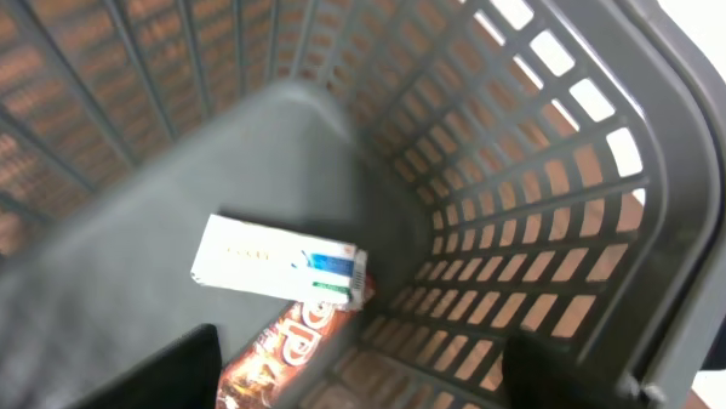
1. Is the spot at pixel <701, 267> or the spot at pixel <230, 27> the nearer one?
It's the spot at pixel <701, 267>.
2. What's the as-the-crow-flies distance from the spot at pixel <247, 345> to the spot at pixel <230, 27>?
~0.242 m
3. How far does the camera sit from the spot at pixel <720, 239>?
The spot at pixel <720, 239> sits about 0.174 m away.
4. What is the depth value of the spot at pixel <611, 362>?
Depth: 0.159 m.
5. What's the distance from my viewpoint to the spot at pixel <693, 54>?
That's 0.188 m.
